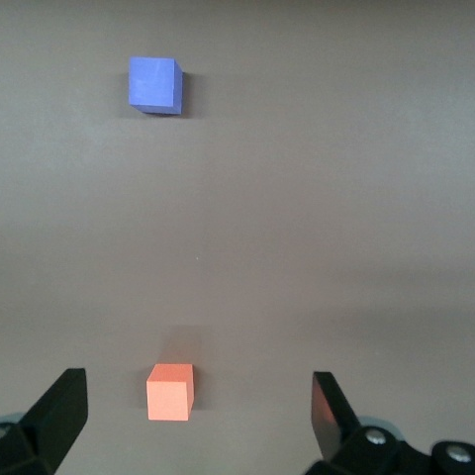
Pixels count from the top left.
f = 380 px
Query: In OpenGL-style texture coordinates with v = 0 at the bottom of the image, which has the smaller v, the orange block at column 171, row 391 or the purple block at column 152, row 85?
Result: the orange block
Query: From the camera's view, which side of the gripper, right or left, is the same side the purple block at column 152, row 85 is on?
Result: left
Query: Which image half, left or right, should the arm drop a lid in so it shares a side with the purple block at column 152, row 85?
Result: left
